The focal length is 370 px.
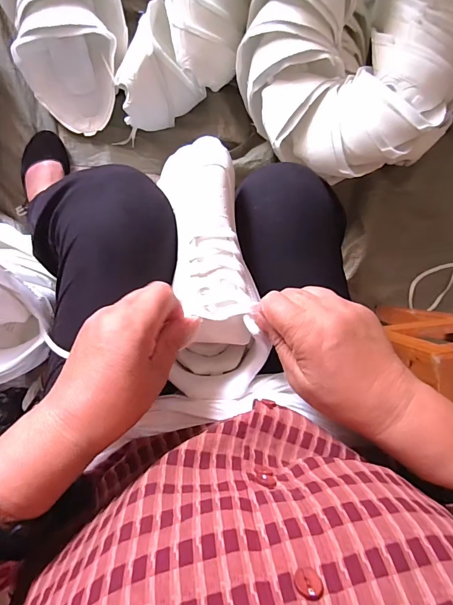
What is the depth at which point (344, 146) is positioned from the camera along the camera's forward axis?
0.648 m

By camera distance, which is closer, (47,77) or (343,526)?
(343,526)

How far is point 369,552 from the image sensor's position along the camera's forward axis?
0.637 feet

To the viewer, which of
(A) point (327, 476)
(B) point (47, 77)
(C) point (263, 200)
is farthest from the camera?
(B) point (47, 77)

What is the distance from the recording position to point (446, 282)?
3.202ft

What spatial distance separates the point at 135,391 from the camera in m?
0.259

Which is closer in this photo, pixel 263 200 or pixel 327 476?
pixel 327 476

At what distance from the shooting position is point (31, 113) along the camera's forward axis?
71.9 cm

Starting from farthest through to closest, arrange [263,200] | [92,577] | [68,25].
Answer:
[68,25]
[263,200]
[92,577]

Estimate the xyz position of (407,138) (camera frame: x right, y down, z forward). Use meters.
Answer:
(0.314, -0.289, 0.634)

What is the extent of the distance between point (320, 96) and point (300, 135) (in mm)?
75

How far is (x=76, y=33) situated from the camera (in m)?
0.615

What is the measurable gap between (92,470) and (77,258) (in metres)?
0.184

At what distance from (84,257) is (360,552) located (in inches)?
11.27

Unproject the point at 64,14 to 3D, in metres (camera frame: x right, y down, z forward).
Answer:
(-0.294, -0.522, 0.617)

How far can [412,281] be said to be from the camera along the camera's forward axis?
0.947 meters

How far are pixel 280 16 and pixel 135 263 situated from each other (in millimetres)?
559

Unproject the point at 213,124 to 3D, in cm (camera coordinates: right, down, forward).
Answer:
(-3.0, -39.1, 77.5)

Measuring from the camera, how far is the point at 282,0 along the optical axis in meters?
0.599

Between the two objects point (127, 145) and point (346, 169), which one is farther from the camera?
point (127, 145)

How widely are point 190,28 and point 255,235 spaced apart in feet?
1.702

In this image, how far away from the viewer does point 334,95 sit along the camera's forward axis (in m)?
0.649

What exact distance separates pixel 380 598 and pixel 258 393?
18.9 cm
